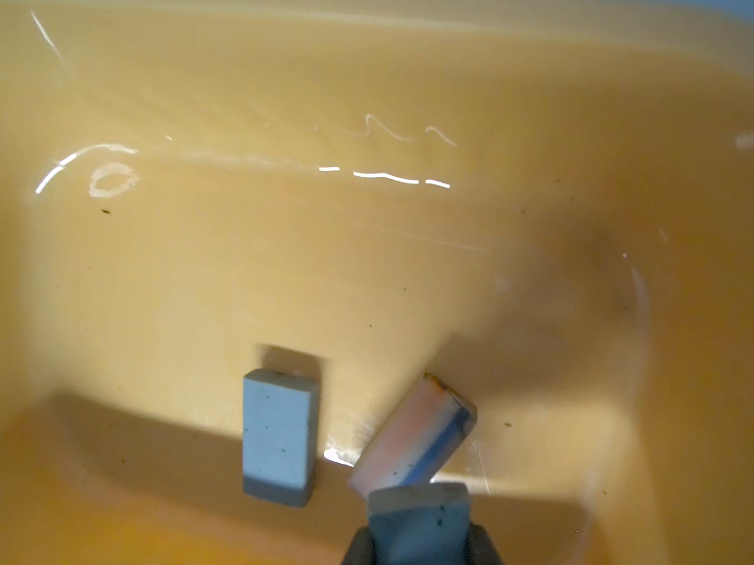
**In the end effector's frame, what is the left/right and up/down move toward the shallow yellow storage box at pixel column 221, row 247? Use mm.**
left 67 mm / up 54 mm

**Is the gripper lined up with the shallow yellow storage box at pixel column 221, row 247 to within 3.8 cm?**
nope

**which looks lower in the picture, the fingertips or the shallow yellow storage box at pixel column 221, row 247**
the fingertips

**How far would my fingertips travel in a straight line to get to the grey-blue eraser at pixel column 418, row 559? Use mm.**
12 mm

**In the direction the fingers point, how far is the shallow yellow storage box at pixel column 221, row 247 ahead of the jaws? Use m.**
0.065 m

